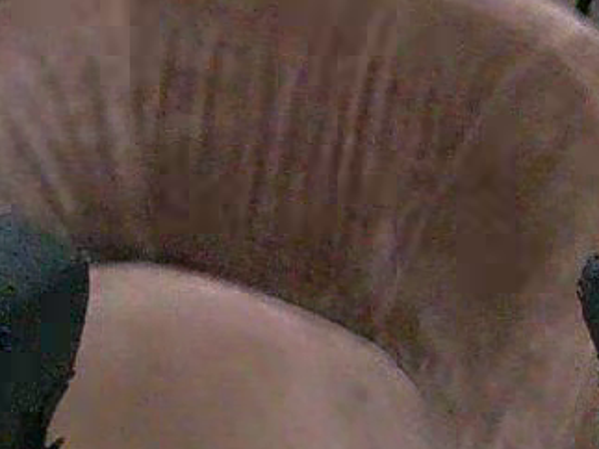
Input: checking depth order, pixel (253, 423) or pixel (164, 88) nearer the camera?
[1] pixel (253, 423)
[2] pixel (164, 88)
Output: 1
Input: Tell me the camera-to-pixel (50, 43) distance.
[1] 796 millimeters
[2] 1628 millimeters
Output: 1
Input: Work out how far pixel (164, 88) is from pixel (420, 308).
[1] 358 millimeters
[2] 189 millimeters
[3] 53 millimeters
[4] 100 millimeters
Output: 1
